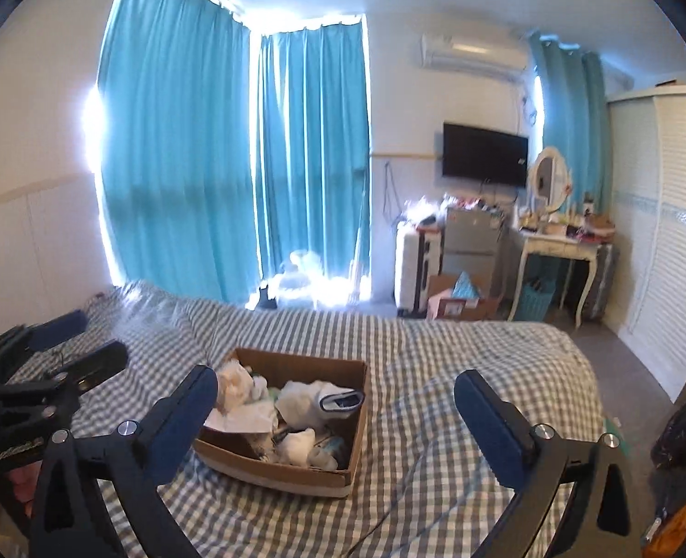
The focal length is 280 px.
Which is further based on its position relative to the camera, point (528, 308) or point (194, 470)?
point (528, 308)

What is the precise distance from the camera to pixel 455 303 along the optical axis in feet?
5.181

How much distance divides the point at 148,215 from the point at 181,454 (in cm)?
144.7

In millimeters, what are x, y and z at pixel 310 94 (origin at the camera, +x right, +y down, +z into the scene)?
(-260, -1512, 1965)

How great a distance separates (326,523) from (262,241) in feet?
7.651

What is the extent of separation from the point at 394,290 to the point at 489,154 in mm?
1383

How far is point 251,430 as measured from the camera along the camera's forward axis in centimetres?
30.0

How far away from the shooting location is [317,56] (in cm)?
182.3

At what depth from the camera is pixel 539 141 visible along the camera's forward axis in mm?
1670

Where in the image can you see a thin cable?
[382, 522]

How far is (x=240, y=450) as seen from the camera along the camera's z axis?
1.118 feet

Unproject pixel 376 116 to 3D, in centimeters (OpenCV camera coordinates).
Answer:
(26.4, -126.0, 193.5)

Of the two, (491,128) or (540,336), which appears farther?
(491,128)

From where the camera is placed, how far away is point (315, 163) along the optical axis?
7.192 ft

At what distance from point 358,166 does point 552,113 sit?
1.766m

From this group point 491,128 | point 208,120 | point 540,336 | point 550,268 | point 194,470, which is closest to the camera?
point 194,470

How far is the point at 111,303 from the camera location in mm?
766

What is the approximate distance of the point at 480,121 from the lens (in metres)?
1.760
